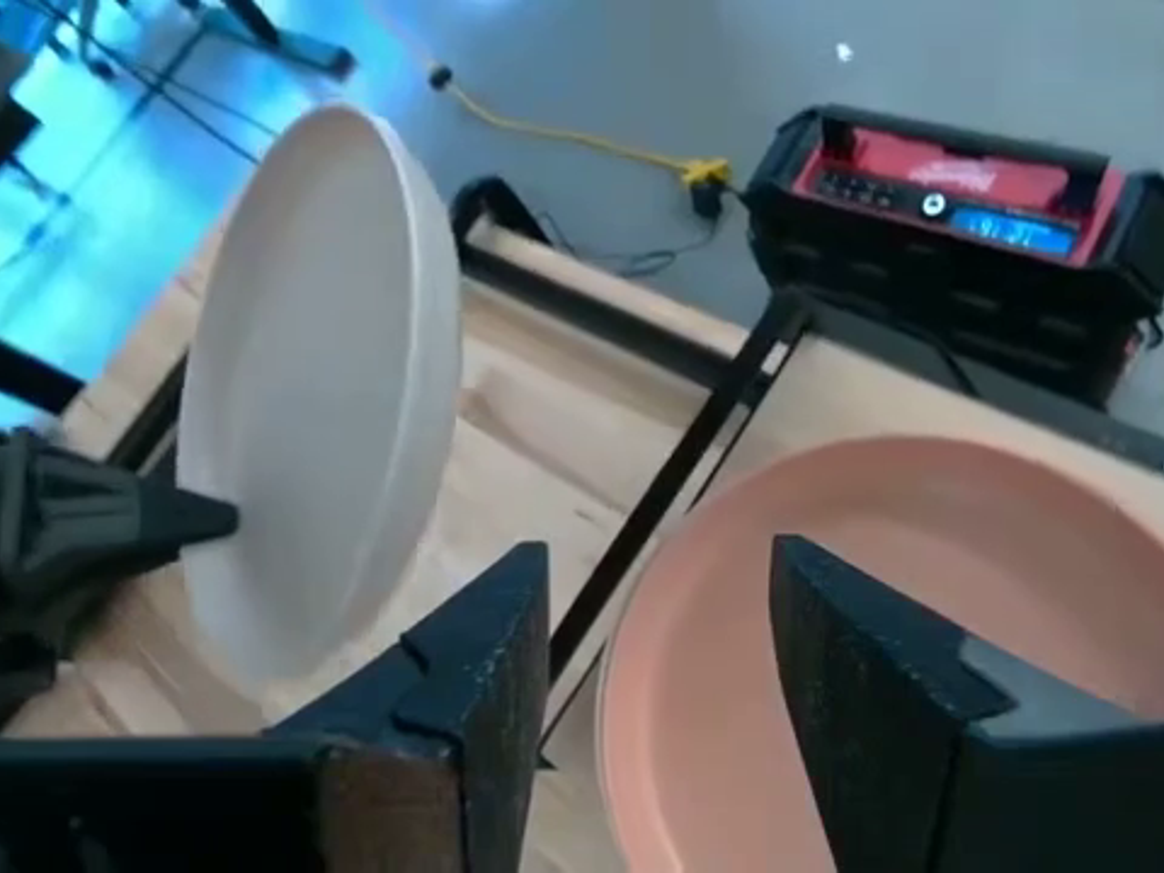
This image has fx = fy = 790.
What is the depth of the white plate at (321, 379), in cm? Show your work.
True size: about 19.1 cm
Opposite edges: (273, 676), (367, 114)
Size in the image = sqrt((367 - 273)^2 + (676 - 114)^2) = 570 px
Depth = focal length * true size / size in the image = 790 * 19.1 / 570 = 26.5 cm
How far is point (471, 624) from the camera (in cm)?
7.7
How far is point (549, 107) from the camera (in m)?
1.93
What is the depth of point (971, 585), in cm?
26.0
